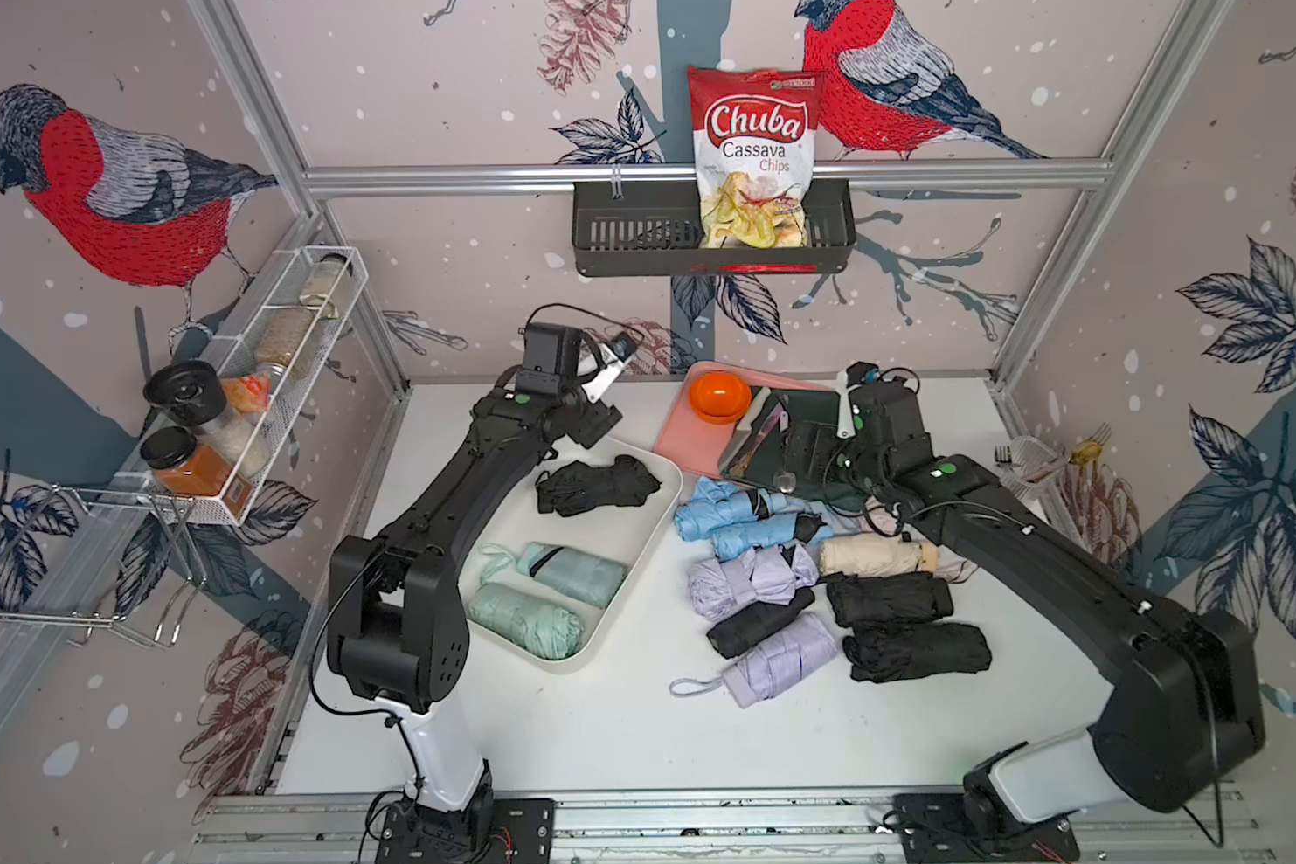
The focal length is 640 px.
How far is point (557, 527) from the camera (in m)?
1.025
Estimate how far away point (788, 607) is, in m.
0.880
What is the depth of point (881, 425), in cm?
64.8
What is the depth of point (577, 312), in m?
0.673
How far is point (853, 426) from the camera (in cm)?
66.9
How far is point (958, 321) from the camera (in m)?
1.215
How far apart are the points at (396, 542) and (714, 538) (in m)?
0.557
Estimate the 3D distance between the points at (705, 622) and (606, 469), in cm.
28.7
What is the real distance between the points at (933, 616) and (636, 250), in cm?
73.4
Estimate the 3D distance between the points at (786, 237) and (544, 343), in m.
0.399
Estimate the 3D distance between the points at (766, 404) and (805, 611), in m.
0.408
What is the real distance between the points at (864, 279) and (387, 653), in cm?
97.2
